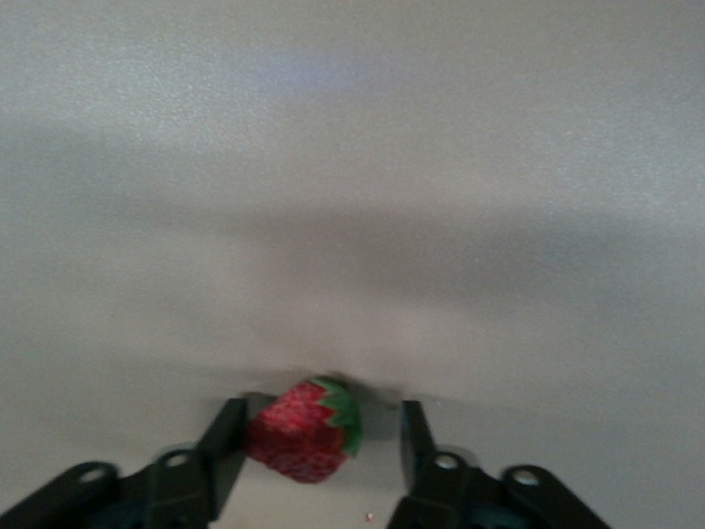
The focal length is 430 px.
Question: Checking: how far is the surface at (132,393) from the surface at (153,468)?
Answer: ~5.2 cm

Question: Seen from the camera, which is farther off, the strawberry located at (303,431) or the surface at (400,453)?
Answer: The surface at (400,453)

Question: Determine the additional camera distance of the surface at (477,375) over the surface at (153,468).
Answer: ~4.2 cm

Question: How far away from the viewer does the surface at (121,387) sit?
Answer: ~15.5 cm

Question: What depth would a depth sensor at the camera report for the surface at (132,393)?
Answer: ~15.5 cm

